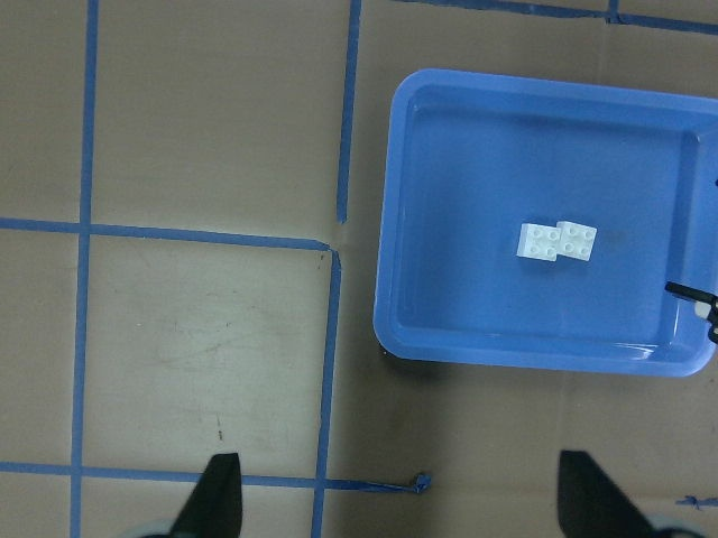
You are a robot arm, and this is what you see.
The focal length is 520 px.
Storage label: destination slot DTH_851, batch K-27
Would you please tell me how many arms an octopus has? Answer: An octopus has eight arms.
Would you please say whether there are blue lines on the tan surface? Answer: Yes, there are
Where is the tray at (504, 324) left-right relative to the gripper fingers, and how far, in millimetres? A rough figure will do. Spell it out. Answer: one hundred twenty-seven millimetres to the right
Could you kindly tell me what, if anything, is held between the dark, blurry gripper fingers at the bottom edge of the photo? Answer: Nothing
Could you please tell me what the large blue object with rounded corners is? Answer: A plastic tray or bin
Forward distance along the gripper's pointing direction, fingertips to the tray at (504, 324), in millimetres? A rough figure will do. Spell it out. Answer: three hundred fifty-nine millimetres
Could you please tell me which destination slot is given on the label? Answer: DTH_851
